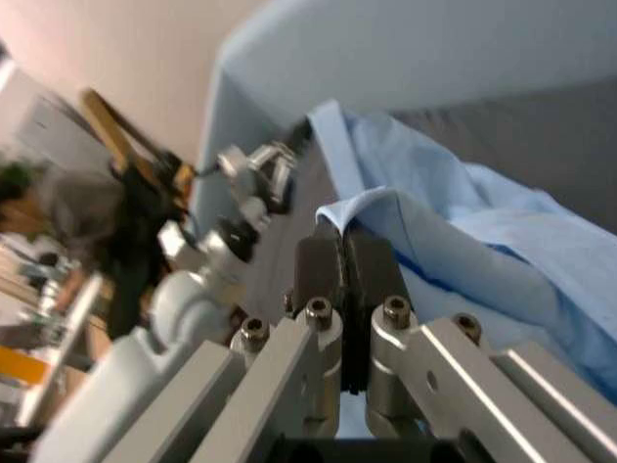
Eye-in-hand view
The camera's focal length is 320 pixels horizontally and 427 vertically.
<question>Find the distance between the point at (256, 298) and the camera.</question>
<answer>974 mm</answer>
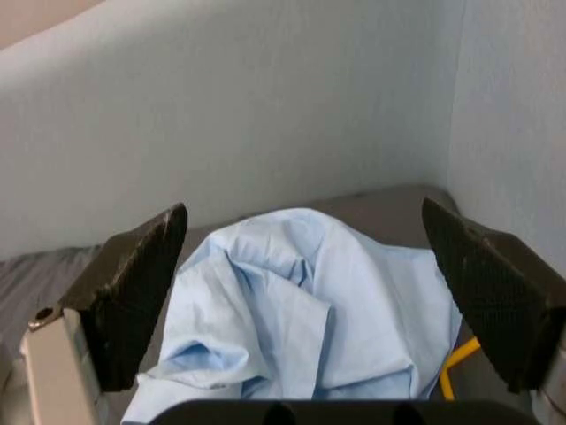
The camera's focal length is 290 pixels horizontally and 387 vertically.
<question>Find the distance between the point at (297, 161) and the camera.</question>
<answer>584 mm</answer>
